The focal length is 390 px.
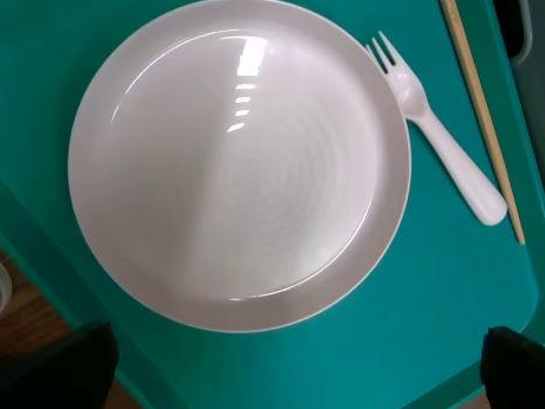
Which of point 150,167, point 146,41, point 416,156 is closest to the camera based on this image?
point 146,41

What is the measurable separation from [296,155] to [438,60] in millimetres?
106

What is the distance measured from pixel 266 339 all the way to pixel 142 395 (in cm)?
8.4

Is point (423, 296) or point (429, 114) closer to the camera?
point (429, 114)

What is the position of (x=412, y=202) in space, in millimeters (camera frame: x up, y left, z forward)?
(1, -94, 253)

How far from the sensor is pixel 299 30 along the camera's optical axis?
20.0cm

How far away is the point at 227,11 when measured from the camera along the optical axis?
19.1 centimetres

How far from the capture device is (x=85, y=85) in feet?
0.681

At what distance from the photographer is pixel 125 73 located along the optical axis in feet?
0.638

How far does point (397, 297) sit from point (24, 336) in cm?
24.2

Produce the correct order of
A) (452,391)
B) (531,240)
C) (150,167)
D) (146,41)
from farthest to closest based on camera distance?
(452,391)
(531,240)
(150,167)
(146,41)

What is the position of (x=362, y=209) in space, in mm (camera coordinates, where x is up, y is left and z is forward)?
(-3, -57, 242)

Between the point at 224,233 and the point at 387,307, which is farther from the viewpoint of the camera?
the point at 387,307

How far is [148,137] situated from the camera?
21.3cm

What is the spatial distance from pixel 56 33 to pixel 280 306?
194 millimetres

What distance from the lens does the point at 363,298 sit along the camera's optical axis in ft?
0.879

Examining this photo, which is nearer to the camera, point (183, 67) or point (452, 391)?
point (183, 67)

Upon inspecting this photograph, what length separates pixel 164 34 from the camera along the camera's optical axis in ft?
0.625

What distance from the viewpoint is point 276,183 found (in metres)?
0.233

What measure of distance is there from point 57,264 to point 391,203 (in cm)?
19.8

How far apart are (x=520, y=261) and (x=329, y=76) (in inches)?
8.21

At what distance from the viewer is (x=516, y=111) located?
0.233 meters

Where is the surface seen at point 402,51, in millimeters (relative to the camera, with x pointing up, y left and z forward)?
(92, -78, 225)
